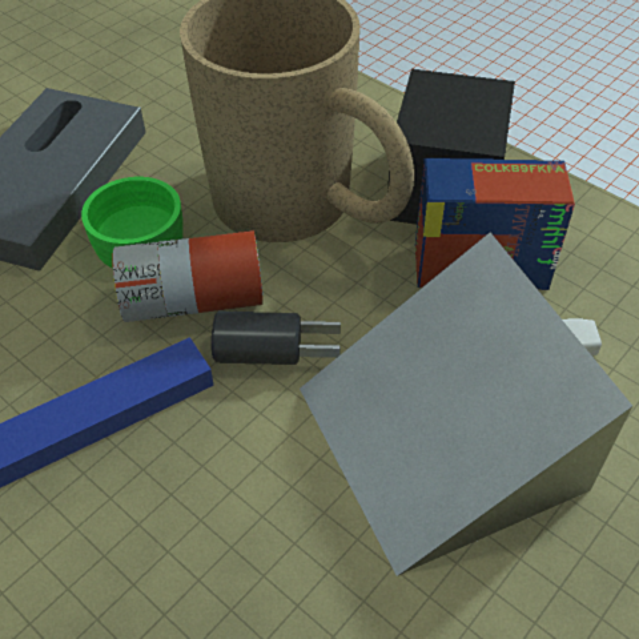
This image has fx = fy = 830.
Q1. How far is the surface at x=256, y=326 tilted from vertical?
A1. About 87°

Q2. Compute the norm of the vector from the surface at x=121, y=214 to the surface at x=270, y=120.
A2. About 10.5 cm

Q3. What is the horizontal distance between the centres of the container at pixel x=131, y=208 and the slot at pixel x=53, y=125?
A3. About 8.6 cm

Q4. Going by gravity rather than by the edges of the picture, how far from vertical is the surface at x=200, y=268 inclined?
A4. About 56°

